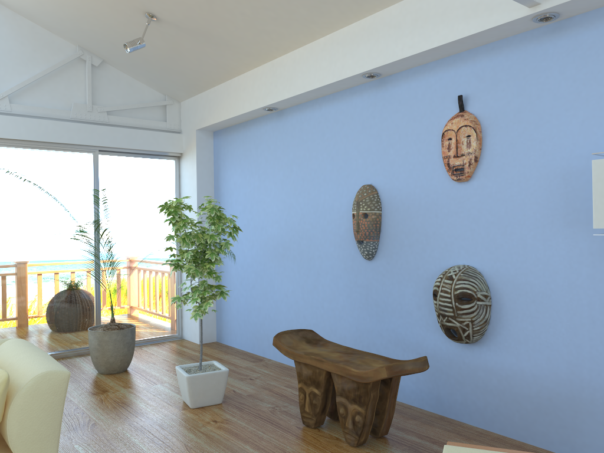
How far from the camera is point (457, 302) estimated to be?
2937mm

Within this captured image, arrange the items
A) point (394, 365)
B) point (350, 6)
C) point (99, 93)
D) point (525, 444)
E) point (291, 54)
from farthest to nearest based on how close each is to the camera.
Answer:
point (99, 93), point (291, 54), point (350, 6), point (525, 444), point (394, 365)

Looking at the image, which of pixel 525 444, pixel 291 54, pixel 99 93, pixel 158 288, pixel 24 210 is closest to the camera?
pixel 525 444

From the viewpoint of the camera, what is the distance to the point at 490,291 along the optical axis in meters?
2.97

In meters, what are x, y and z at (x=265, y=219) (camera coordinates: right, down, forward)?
(-0.33, -0.06, 4.74)

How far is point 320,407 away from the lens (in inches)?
118

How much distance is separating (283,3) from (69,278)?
321 cm

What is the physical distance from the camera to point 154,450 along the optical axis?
2791 millimetres

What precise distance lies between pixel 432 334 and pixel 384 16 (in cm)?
203

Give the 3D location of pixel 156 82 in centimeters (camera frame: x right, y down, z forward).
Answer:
(-148, -147, 531)

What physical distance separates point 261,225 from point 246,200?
0.35 m

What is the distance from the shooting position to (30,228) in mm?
4746

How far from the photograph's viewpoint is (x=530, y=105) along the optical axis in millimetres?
2768

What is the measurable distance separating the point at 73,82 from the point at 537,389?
4.68 metres

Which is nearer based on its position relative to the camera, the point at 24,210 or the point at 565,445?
the point at 565,445

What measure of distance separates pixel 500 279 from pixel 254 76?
2.70 m

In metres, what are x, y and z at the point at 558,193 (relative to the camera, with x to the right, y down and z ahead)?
(1.30, -0.17, 2.66)

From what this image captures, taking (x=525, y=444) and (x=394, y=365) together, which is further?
(x=525, y=444)

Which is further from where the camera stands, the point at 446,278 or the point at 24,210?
the point at 24,210

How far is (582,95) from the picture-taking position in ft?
8.40

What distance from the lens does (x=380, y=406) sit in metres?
2.86

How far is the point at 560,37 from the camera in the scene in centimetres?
264

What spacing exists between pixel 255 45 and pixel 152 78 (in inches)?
62.9
